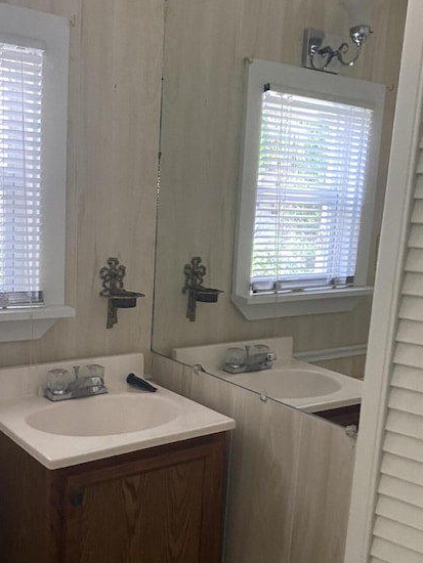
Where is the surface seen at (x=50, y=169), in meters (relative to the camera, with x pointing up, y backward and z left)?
(0.33, -1.93, 0.47)

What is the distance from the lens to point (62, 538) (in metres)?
1.52

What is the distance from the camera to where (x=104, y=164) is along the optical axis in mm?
2058

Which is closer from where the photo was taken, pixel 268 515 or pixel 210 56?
pixel 268 515

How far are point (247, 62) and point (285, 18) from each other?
0.17m

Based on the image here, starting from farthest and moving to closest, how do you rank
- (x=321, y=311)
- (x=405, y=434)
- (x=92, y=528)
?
1. (x=321, y=311)
2. (x=92, y=528)
3. (x=405, y=434)

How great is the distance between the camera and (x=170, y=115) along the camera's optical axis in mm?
2199

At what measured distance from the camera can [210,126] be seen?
2.19 meters

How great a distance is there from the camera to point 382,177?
1.63 metres

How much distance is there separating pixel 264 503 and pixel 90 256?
916 mm

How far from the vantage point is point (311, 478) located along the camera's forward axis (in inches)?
64.4

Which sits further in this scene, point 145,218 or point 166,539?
point 145,218

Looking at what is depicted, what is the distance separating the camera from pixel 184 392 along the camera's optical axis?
6.89 feet

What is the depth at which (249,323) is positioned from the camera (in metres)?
2.09

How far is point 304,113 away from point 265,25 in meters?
0.31

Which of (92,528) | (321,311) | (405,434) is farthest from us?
(321,311)

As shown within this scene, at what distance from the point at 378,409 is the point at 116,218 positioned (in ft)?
3.92

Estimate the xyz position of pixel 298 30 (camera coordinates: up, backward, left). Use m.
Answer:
(0.71, -1.96, -0.25)

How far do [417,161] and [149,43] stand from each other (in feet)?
4.21

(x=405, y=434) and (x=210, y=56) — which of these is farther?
(x=210, y=56)

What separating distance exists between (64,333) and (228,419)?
593 millimetres

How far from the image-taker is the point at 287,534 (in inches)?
67.2

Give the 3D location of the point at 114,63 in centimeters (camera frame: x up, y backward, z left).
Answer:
(66, -205, 30)
